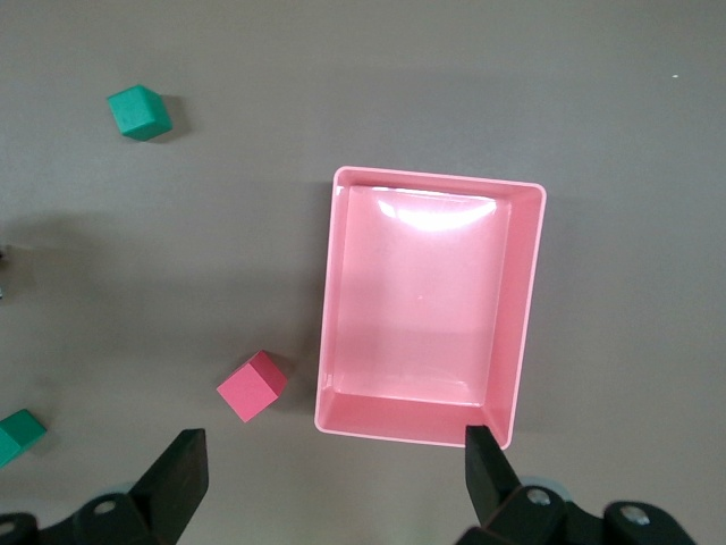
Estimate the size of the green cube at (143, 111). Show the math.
Real span ≈ 6.2 cm
Edges: (117, 123), (162, 103)
Span in pixels = √((162 − 117)² + (123 − 103)²) = 49 px
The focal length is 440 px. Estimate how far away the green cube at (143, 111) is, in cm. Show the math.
Distance from the camera = focal length × real span ÷ span in pixels = 440 × 6.2 ÷ 49 = 55.7 cm
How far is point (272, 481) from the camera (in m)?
0.656
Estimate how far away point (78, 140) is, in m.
0.604
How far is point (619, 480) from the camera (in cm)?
62.8
